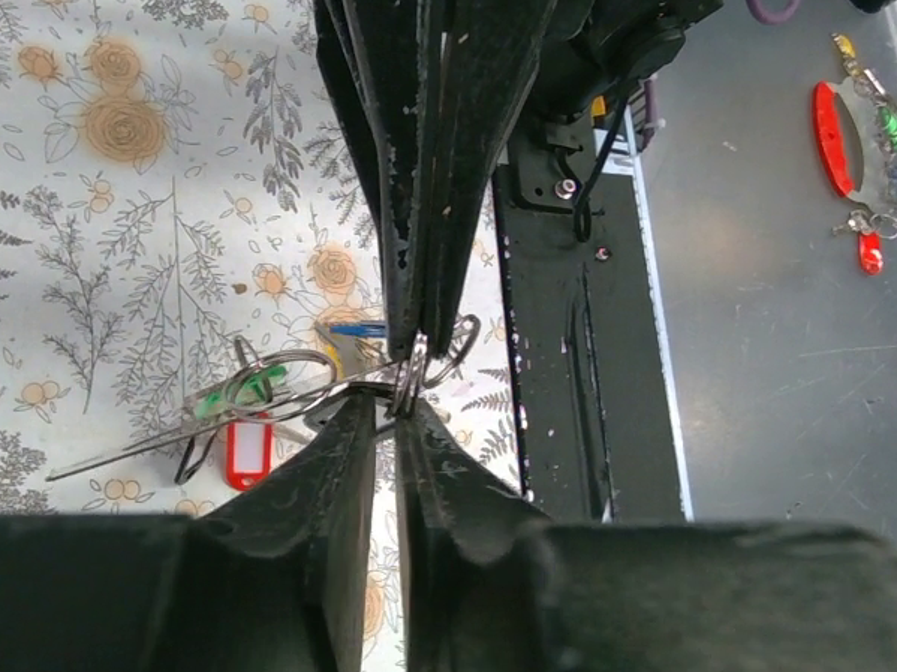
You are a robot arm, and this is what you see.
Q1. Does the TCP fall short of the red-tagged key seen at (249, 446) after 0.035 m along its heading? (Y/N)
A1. Y

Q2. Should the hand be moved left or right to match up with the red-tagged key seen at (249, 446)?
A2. left

